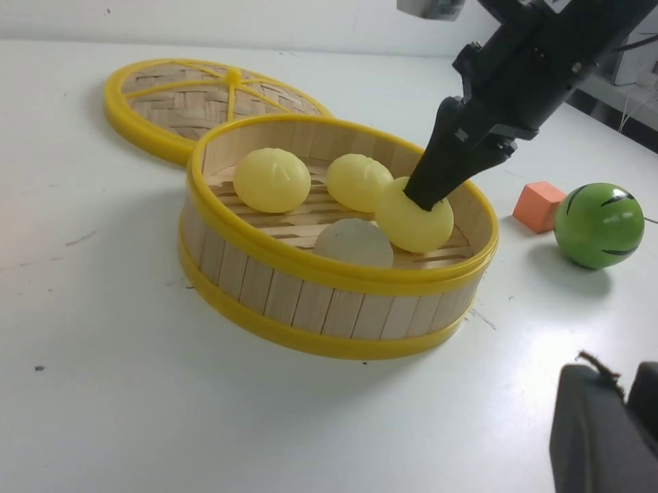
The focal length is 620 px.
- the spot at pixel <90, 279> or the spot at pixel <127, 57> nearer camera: The spot at pixel <90, 279>.
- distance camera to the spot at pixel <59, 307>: 369 mm.
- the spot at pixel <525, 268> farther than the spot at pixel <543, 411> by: 141 mm.
